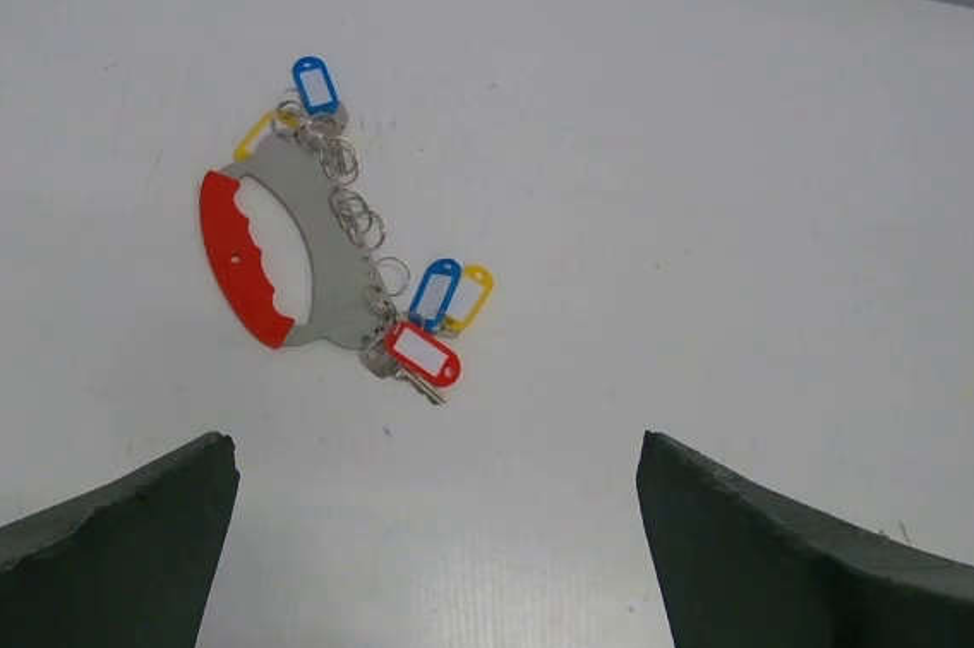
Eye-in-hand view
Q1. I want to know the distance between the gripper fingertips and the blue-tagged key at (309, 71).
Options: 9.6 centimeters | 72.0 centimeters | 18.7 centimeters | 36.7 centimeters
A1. 36.7 centimeters

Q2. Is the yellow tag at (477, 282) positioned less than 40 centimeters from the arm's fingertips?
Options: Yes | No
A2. Yes

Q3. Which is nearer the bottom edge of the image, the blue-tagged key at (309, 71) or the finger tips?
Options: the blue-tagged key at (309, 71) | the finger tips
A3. the finger tips

